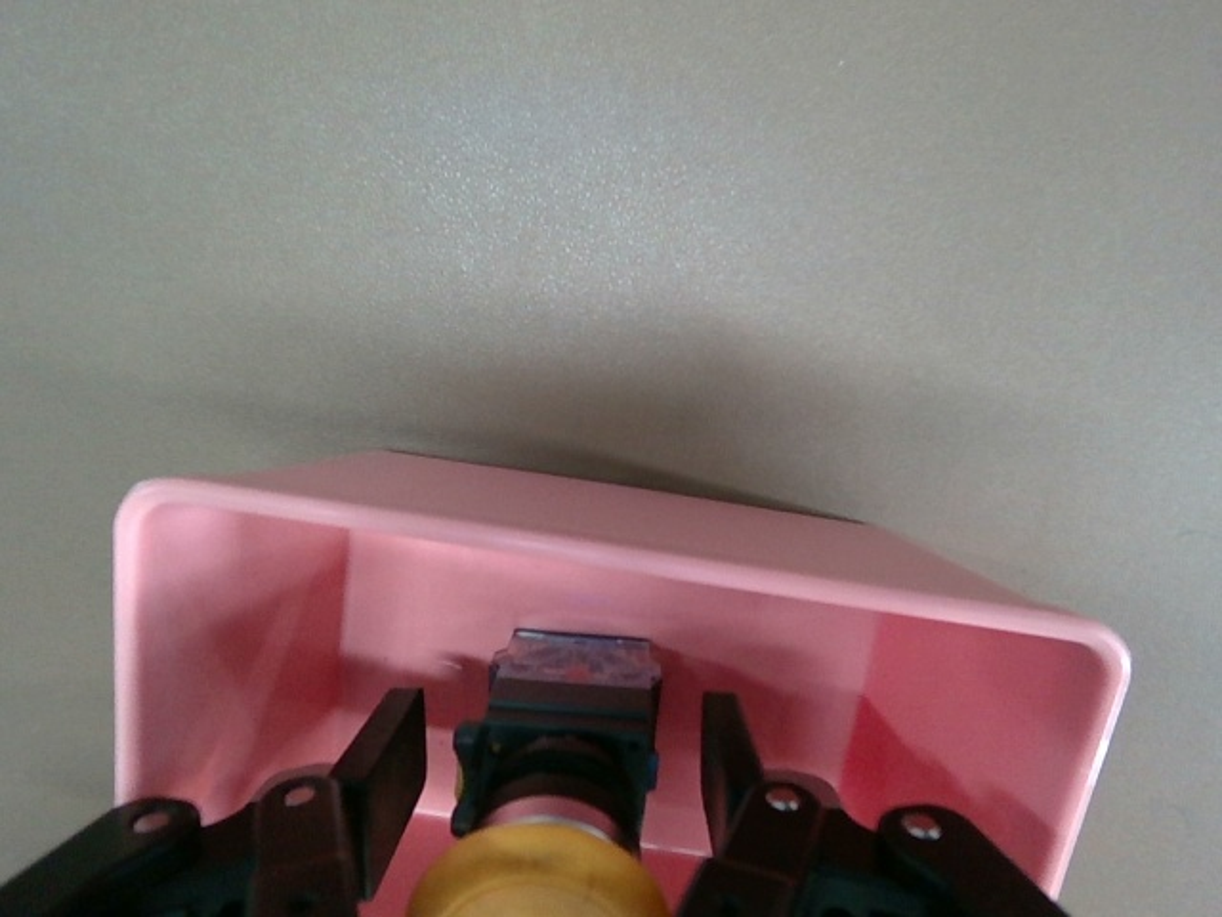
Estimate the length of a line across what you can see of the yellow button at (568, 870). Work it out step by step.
Physical size ≈ 3.2 cm
Opposite edges: (428, 870), (646, 870)
Size in the image = 646 - 428 = 218 px
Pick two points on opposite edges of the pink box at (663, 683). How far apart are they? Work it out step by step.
Physical size ≈ 14.4 cm
Opposite edges: (117, 683), (1125, 683)
Size in the image = 1125 - 117 = 1008 px
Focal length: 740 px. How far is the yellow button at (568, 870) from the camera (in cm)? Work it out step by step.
Depth = focal length · physical size / size in the image = 740 · 3.2 / 218 = 10.9 cm
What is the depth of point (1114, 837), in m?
0.190
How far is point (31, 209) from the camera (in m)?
0.165
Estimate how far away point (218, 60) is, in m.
0.158
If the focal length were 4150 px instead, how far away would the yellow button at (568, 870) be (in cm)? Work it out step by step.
Depth = focal length · physical size / size in the image = 4150 · 3.2 / 218 = 60.9 cm
